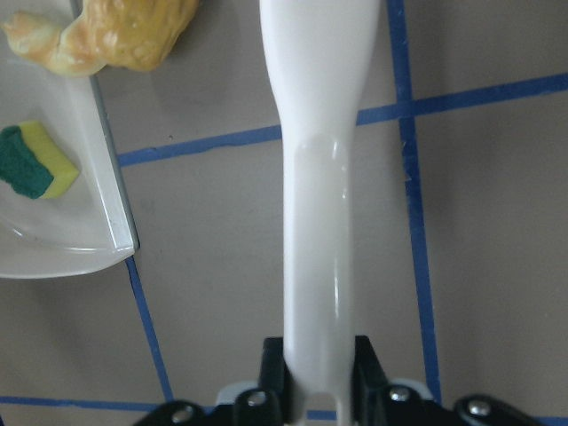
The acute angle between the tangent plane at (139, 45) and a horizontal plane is 28°.
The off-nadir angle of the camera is 23°.
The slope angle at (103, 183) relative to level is 4°.
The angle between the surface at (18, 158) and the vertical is 67°.
